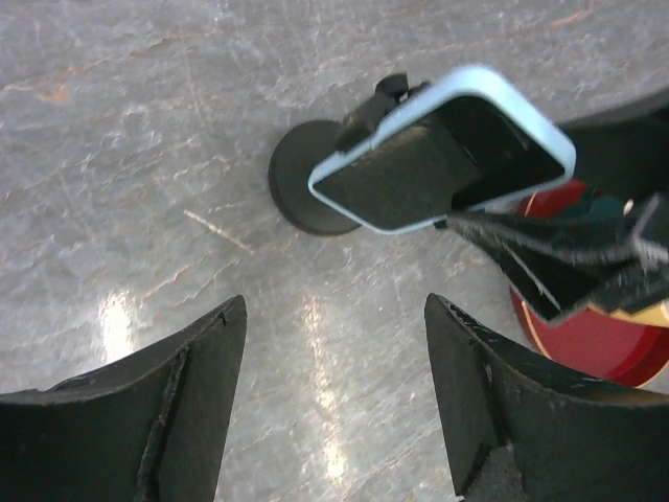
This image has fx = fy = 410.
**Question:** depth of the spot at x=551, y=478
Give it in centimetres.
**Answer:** approx. 6.5 cm

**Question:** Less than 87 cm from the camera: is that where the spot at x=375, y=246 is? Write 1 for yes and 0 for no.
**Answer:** 1

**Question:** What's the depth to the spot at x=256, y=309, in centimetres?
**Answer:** approx. 37.3 cm

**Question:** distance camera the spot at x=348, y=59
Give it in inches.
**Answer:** approx. 16.4 in

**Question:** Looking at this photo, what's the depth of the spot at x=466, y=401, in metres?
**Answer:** approx. 0.100 m

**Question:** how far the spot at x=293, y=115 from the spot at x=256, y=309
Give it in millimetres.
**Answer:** approx. 187 mm

